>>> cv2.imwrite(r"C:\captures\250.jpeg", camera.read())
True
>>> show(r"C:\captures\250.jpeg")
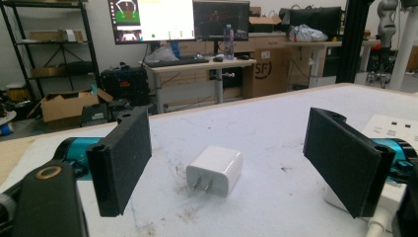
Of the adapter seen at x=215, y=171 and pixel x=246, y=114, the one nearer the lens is the adapter seen at x=215, y=171.
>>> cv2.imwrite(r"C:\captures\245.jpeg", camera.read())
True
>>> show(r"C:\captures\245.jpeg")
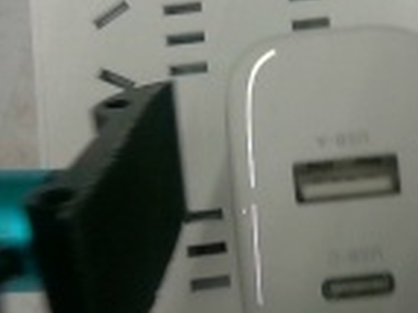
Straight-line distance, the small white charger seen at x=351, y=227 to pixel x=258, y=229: 0.4 inches.
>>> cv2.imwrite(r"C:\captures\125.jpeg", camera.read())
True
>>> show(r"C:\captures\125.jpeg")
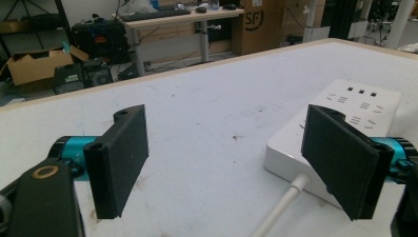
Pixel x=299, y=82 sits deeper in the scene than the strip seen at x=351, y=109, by 5.6 inches.
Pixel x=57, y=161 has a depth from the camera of 2.6 inches.
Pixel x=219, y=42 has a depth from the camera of 106.9 inches.
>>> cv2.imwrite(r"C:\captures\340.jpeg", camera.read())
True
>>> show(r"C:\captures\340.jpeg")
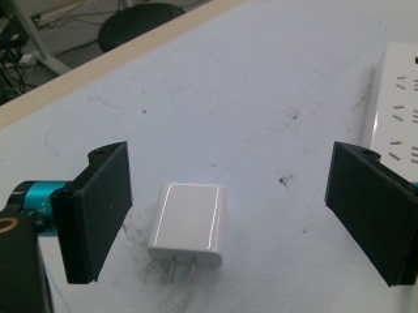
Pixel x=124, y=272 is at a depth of 7.5 inches.
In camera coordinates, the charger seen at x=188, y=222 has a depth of 7.0 inches.
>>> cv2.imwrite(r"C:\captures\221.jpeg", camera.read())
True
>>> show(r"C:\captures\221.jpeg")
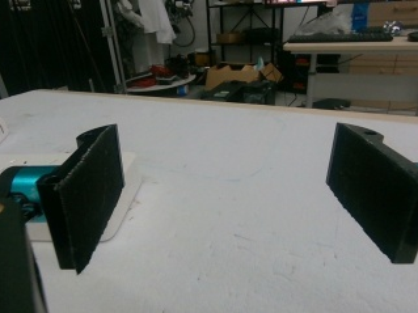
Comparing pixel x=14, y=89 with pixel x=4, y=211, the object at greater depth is pixel x=14, y=89.
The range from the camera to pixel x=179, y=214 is 8.9 inches.
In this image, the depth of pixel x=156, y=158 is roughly 12.3 inches.
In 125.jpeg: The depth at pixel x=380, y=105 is 11.0 inches.
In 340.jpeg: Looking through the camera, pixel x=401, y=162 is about 7.7 inches away.
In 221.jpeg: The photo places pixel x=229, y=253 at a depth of 7.4 inches.
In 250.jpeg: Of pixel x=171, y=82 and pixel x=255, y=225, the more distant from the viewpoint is pixel x=171, y=82.
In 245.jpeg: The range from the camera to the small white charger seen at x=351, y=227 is 2.9 inches.
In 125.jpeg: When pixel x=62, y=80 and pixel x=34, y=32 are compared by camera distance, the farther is pixel x=34, y=32.
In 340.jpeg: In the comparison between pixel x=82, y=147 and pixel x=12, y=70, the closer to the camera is pixel x=82, y=147.
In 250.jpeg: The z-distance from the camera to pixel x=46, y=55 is 102.9 inches.
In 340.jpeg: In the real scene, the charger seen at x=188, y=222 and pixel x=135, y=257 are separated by 2.0 inches, point to point.
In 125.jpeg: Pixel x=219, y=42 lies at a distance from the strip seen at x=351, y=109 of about 102.4 inches.
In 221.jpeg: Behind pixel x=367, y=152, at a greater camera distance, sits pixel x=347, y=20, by 55.4 inches.
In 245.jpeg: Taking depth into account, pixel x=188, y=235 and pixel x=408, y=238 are 2.4 inches apart.
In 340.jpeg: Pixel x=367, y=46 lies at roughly 13.4 inches from the camera.
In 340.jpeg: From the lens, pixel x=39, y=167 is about 10.0 inches away.
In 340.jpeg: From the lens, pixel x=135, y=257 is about 7.7 inches away.
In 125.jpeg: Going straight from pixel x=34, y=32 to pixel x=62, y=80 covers 63.2 inches.
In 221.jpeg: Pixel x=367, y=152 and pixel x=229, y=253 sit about 4.8 inches from each other.
